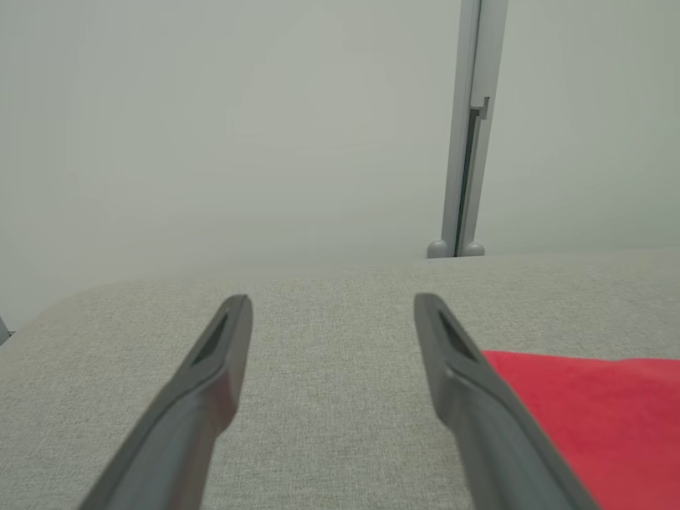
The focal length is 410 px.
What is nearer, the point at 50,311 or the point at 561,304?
the point at 561,304

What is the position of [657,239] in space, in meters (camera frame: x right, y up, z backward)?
(0.635, 0.031, -0.802)

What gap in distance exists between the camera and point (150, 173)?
29.37 inches

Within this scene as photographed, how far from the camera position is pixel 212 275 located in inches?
19.57

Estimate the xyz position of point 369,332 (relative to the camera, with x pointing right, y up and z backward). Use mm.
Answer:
(26, -68, -354)

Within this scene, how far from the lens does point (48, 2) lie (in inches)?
24.43

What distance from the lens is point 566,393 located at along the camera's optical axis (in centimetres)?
23.3

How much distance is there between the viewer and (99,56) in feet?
2.154

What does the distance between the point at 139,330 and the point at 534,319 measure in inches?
14.30

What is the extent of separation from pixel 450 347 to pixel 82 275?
937mm

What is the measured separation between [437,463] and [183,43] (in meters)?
0.687

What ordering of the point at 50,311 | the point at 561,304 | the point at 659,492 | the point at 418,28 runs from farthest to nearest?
the point at 418,28 → the point at 50,311 → the point at 561,304 → the point at 659,492

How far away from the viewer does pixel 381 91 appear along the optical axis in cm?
69.1

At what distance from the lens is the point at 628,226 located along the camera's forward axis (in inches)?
31.10

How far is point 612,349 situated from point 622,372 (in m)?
0.087

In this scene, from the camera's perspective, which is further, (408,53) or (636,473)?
(408,53)

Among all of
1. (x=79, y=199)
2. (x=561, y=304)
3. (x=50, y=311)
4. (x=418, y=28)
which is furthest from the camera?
(x=79, y=199)

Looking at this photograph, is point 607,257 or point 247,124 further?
point 247,124

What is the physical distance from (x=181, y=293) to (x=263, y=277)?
0.092 m

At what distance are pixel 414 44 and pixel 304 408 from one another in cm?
59.7

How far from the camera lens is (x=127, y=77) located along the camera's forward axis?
0.672m

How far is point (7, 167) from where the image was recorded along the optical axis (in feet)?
2.404

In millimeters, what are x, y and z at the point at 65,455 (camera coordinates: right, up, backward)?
(-182, -133, -261)
